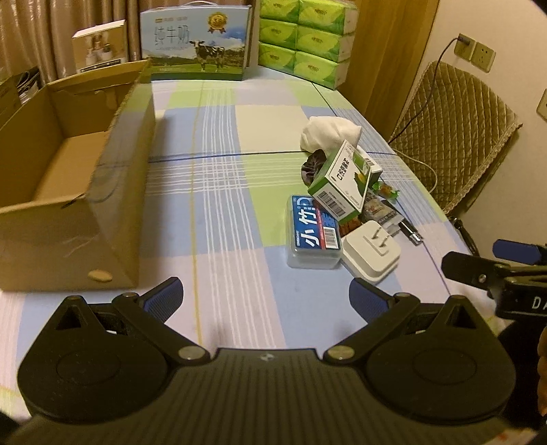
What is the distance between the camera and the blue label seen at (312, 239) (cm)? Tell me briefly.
25 centimeters.
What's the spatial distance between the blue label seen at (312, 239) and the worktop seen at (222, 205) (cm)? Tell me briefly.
Close to 12 centimeters.
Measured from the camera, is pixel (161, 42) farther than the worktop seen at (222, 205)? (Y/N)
Y.
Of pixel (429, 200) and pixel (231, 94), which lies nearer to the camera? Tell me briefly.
Pixel (429, 200) is in front.
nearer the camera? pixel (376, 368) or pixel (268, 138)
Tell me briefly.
That's pixel (376, 368).
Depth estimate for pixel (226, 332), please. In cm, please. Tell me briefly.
21 centimeters.
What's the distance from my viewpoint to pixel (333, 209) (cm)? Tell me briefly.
Somewhere near 27 centimeters.
